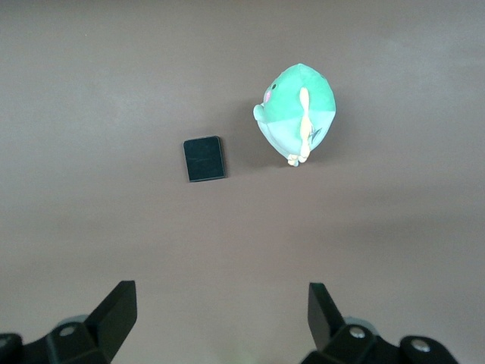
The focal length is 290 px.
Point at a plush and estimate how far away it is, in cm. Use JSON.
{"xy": [295, 114], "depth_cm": 40.2}
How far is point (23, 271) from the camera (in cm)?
65.1
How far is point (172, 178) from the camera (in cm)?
60.2
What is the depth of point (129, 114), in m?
0.58
